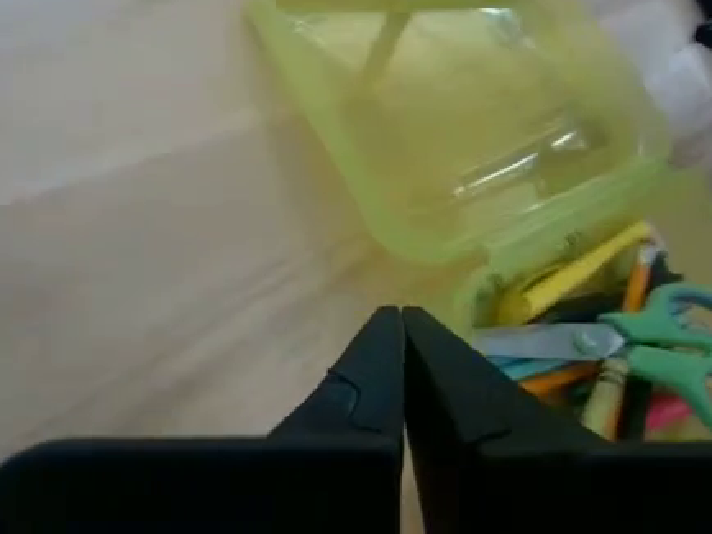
Prompt: hey, is the lid at [476, 104] to the right of the gripper right now? Return a boolean.
Response: true

Prompt: Is the gripper situated to the left of the green-handled scissors at [629, 336]? Return a boolean.
Response: true

Prompt: Should the lid at [476, 104] go down or up in the frame in order to reach the green-handled scissors at [629, 336]?
Response: down

